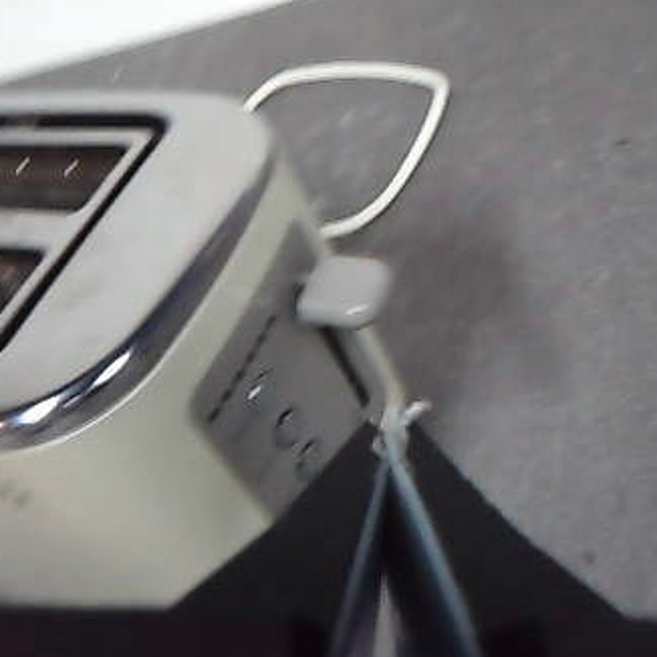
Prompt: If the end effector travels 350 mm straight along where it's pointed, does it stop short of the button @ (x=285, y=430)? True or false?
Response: False.

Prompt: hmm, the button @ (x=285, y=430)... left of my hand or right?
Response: Left.

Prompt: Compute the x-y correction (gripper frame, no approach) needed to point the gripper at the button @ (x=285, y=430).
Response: Left by 41 mm; down by 94 mm.

